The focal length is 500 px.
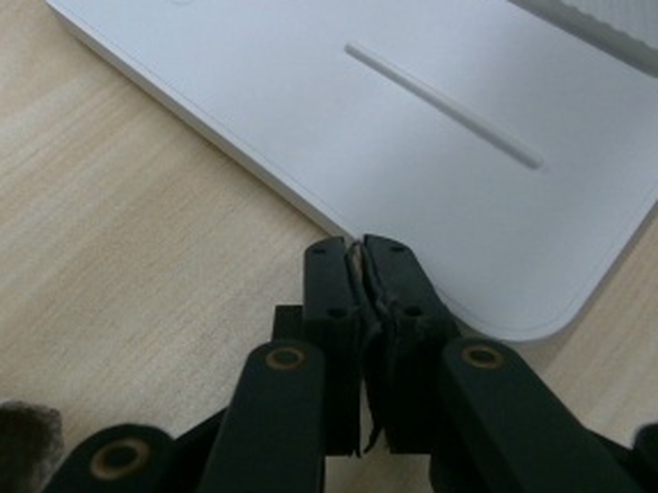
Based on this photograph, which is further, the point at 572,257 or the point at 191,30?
the point at 191,30

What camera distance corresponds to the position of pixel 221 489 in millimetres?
47

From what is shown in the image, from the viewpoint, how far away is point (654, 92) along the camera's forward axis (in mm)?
116

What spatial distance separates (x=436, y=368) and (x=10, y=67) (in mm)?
148

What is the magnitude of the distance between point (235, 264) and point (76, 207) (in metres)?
0.04

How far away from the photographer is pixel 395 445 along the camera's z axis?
0.08 metres

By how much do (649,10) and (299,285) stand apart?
107 mm

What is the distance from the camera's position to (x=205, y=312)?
11.3 cm

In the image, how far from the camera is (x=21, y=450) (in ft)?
0.32

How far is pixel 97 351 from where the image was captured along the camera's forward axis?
0.359ft

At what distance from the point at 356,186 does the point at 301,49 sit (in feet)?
0.14

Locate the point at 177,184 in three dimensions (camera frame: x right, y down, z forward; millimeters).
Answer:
(-39, -16, 127)

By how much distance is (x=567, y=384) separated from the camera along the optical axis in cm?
10.6

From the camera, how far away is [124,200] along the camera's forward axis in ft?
0.41

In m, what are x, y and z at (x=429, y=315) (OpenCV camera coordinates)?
(0.015, 0.010, 0.073)

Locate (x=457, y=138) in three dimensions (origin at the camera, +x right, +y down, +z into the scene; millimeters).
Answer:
(29, -25, 115)

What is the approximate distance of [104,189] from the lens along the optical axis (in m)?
0.13

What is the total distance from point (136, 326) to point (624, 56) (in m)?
0.13

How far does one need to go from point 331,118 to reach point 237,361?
0.06 m

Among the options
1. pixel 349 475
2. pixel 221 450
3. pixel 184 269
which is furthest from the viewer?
pixel 184 269

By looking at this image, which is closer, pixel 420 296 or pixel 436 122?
pixel 420 296

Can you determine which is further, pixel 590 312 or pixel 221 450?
pixel 590 312

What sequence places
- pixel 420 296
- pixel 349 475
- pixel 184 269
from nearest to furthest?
pixel 420 296
pixel 349 475
pixel 184 269
